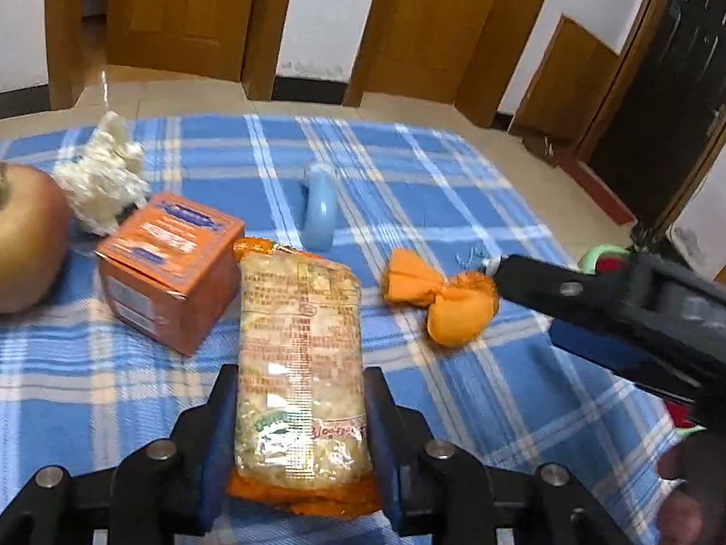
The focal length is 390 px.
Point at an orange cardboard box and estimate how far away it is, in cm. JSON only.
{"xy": [172, 279], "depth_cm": 13.2}
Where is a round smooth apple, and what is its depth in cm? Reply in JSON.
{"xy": [5, 238], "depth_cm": 12.1}
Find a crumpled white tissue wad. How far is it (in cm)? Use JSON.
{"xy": [103, 181], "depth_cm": 16.4}
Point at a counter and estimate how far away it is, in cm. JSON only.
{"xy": [59, 428], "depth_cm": 12.4}
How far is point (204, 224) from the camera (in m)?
0.15
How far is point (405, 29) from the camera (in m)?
1.69
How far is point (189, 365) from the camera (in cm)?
15.7
